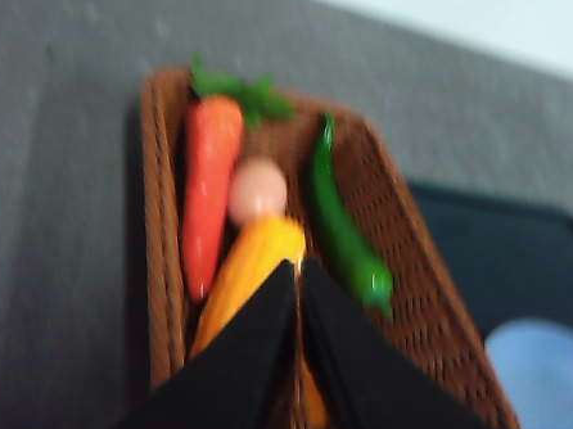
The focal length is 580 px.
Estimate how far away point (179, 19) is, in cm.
61.1
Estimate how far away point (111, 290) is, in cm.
34.9
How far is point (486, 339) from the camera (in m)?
0.448
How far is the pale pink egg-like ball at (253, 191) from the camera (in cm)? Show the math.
Physical span ≈ 4.0 cm
Edges: (229, 196), (285, 186)
Apparent span = sqrt((285 - 229)^2 + (196 - 186)^2) = 57 px
Depth = focal length * physical span / apparent span = 580 * 4.0 / 57 = 40.7 cm
